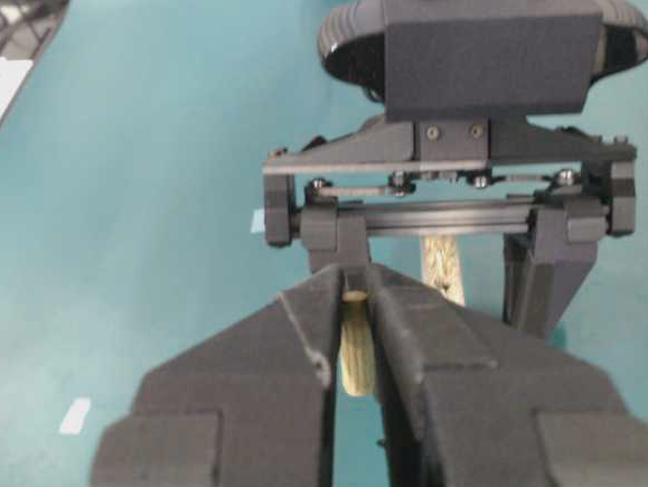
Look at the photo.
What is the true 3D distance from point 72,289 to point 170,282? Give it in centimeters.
6.0

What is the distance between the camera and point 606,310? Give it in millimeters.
327

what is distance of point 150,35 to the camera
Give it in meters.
0.581

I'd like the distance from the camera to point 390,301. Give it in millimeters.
127

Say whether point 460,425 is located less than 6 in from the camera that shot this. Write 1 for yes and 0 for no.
1

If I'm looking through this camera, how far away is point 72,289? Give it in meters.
0.419

